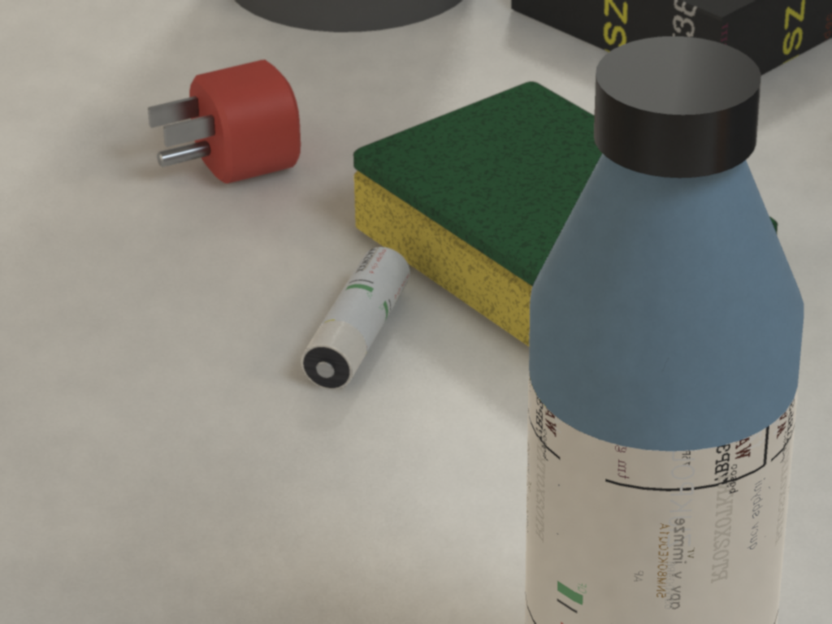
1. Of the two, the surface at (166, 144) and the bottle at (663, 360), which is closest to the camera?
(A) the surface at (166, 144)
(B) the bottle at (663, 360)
B
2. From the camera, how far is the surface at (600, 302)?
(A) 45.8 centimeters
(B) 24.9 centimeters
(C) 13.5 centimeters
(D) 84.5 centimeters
A
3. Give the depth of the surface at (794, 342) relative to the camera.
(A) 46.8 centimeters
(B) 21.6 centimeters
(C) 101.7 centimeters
A
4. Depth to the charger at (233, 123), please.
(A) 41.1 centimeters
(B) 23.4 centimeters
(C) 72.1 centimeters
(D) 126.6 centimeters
C
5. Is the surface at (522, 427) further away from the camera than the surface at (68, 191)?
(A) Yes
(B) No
B
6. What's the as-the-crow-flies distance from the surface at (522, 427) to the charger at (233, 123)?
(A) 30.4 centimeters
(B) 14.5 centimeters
B
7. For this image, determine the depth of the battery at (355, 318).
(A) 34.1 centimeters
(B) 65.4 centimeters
B
